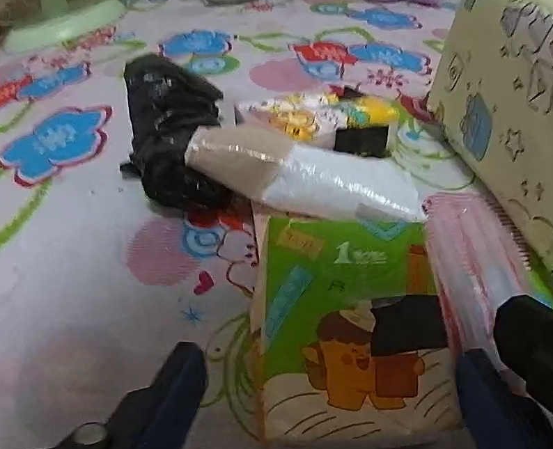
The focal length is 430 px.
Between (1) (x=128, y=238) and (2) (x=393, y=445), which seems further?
(1) (x=128, y=238)

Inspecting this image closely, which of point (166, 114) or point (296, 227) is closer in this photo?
point (296, 227)

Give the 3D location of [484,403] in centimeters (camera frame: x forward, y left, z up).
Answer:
(7.8, -4.4, -3.9)

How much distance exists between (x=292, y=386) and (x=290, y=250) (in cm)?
4.2

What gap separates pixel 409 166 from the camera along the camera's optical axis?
21.8 cm

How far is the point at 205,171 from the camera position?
16.8 centimetres

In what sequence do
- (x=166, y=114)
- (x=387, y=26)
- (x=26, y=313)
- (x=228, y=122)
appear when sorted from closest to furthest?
(x=26, y=313), (x=166, y=114), (x=228, y=122), (x=387, y=26)

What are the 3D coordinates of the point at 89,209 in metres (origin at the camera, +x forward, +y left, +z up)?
(0.199, 0.093, 0.008)

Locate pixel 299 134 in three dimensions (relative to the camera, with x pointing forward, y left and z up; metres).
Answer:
(0.188, -0.010, 0.040)

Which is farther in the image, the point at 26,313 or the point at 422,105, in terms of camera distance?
the point at 422,105

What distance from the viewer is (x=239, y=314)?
152 millimetres

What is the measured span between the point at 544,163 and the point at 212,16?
0.414 m

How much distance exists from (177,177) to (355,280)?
0.089m

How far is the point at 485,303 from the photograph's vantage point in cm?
12.9

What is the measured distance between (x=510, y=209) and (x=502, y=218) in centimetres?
1.0

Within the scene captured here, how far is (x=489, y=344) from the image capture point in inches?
4.65

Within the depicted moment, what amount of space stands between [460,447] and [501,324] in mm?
47

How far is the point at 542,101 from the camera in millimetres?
142

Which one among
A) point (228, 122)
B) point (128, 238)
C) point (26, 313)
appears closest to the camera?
point (26, 313)

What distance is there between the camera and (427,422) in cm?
9.6

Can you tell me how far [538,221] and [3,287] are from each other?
0.771 feet

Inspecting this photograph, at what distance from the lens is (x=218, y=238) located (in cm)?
18.2

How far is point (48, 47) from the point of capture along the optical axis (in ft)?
1.371
